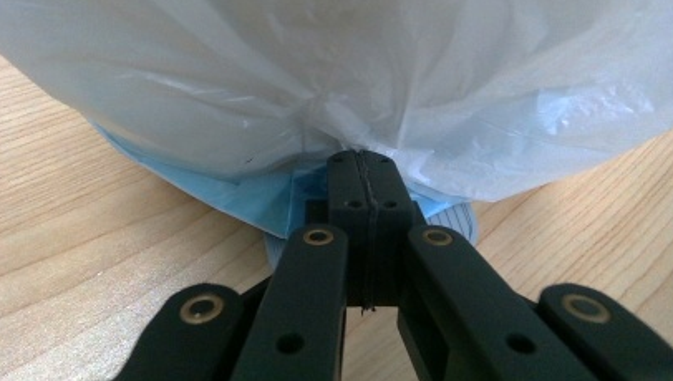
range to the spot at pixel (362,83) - 9.1 centimetres
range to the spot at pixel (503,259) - 12.4 centimetres
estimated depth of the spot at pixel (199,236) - 11.5 centimetres
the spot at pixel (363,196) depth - 8.4 centimetres
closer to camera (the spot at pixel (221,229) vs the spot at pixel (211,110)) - The spot at pixel (211,110)
